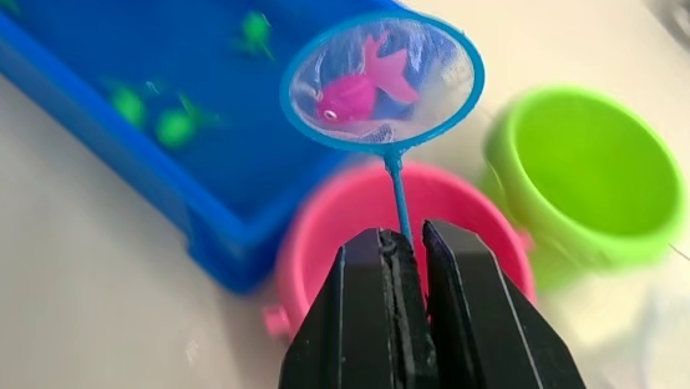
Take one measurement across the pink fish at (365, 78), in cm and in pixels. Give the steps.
True span ~ 3.4 cm
Edges: (320, 95), (405, 64)
Span in pixels = sqrt((405 - 320)**2 + (95 - 64)**2) = 90 px
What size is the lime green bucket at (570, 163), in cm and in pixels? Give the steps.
True span ~ 10.7 cm
Edges: (530, 94), (630, 265)
Span in pixels = sqrt((630 - 530)**2 + (265 - 94)**2) = 198 px
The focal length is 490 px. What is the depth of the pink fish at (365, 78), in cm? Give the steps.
Distance = focal length * true span / span in pixels = 490 * 3.4 / 90 = 18.5 cm
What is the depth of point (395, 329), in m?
0.063
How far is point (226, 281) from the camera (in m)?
0.268
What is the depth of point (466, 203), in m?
0.250
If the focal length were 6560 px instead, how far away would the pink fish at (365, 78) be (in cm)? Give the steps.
Distance = focal length * true span / span in pixels = 6560 * 3.4 / 90 = 247.8 cm
